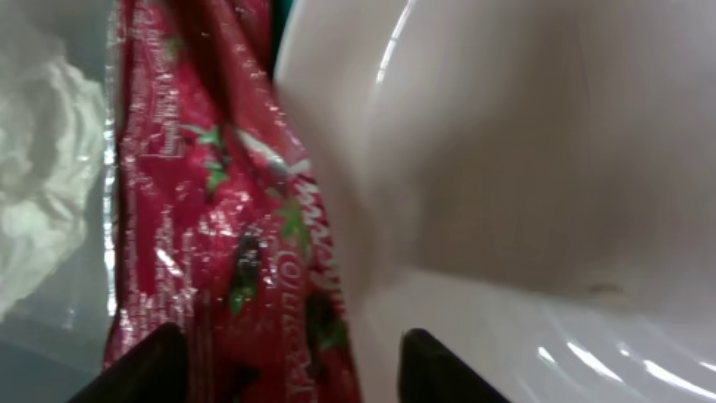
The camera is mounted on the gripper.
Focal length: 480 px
What left-right shift would put the TCP in line with the larger plate seen at (521, 66)? (Unit: cm) No need to be exact.

4 right

Along the viewing direction, how far away is the larger plate seen at (521, 66)? (Unit: cm) No need to be exact.

9

